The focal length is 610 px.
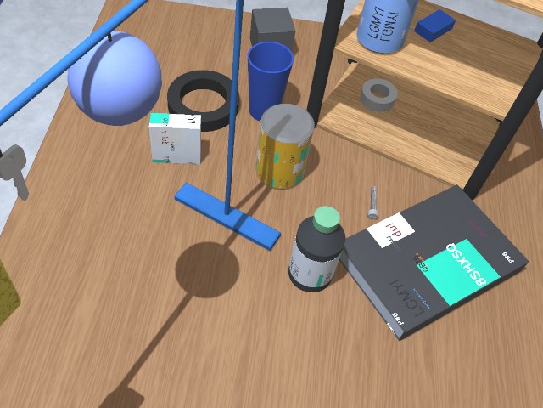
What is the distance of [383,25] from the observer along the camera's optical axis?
815 mm

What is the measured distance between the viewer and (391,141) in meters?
0.975

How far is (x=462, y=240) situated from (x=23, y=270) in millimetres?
595

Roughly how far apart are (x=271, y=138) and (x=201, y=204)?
0.140 meters

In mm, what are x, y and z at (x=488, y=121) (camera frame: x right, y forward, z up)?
(357, 1020, 135)

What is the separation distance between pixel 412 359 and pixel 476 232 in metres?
0.209

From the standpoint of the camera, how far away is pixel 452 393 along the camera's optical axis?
75.2 centimetres

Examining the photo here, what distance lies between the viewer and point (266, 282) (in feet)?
2.674

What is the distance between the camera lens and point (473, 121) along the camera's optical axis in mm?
1018

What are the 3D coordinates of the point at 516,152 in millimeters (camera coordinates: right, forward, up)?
(392, 995, 82)

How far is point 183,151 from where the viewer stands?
2.938 ft

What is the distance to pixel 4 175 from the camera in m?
0.374

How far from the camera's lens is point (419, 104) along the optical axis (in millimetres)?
1029

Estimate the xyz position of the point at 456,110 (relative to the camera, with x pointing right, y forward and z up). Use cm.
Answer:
(30.7, 103.0, 15.6)

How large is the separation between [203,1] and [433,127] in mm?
1419

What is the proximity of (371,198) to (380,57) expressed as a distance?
0.661 ft

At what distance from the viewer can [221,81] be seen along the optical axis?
0.995 m

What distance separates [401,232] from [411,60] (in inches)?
9.39
